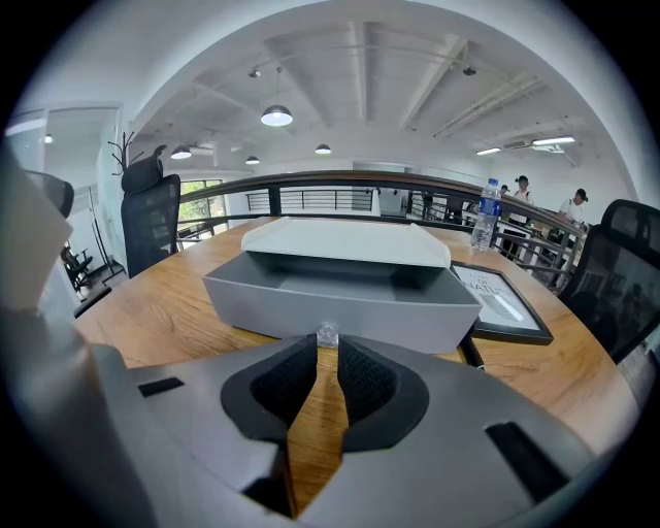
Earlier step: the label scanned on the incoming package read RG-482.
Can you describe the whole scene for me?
A gripper reaches over a table in a bright, white-walled indoor space, with an open grey box in front of it. A bottle and a framed sheet are also on the table, and black office chairs stand around it. Beyond a railing, a couple of people can be seen in the background under hanging lamps.
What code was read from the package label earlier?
RG-482
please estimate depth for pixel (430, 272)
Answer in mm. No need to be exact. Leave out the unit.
182
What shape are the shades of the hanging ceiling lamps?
Rounded, like domes
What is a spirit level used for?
It is used to check whether a surface is perfectly horizontal or vertical.
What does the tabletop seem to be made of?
Wood, or a wood-look material
